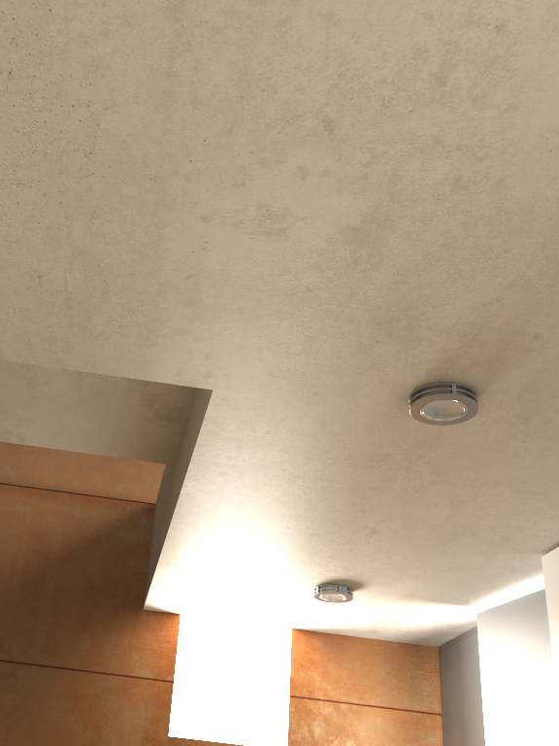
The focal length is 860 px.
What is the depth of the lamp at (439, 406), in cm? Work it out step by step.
Edge pixels: (409, 403), (477, 403)
Real size ~ 18.1 cm
Size in pixels = 477 - 409 = 68 px
Distance from the camera = focal length * real size / size in pixels = 860 * 18.1 / 68 = 228.9 cm
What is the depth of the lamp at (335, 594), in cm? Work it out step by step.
Edge pixels: (314, 593), (353, 593)
Real size ~ 17.6 cm
Size in pixels = 353 - 314 = 39 px
Distance from the camera = focal length * real size / size in pixels = 860 * 17.6 / 39 = 388.1 cm
